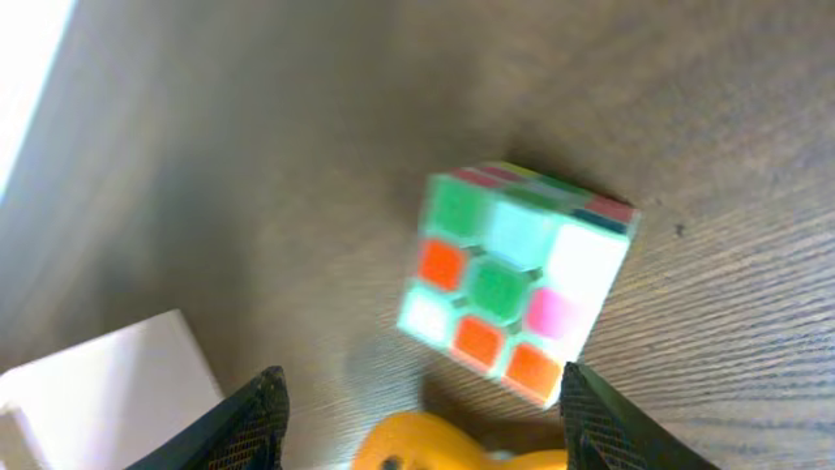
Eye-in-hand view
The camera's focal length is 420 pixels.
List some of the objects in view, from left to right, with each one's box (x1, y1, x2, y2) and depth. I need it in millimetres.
- white box: [0, 311, 223, 470]; 264 mm
- colorful puzzle cube: [398, 162, 639, 407]; 119 mm
- orange plastic object: [420, 239, 466, 291]; 131 mm
- orange plastic object: [453, 316, 504, 371]; 131 mm
- orange plastic object: [505, 343, 562, 402]; 124 mm

